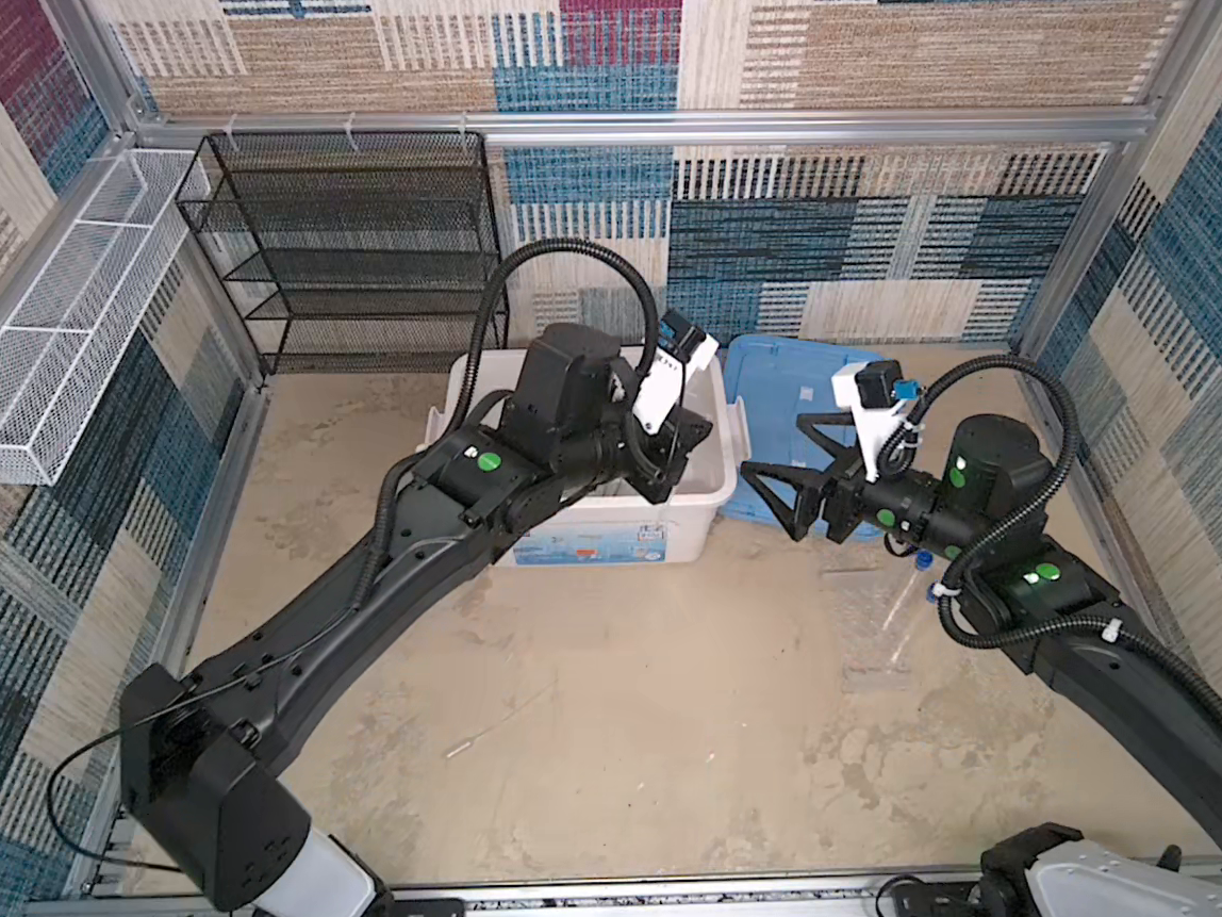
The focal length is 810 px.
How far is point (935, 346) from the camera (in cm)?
129.1
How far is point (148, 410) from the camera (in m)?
0.989
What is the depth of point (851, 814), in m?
0.819
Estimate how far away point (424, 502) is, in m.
0.517
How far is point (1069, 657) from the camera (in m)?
0.535
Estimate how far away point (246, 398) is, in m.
1.255
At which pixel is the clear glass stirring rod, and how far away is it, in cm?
(466, 744), 86.1 cm
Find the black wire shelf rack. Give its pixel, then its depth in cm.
(328, 246), 111.7 cm
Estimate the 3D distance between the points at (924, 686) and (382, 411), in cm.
79.7
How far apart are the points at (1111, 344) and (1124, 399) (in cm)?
7.9
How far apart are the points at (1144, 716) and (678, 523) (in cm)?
49.2
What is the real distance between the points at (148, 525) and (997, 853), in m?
0.970
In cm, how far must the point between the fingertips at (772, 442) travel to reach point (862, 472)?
10.5
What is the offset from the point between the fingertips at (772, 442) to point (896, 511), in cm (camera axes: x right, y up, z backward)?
8.2, -5.5, 9.0
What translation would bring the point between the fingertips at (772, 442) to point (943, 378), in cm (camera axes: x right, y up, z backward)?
10.7, 5.0, 12.1
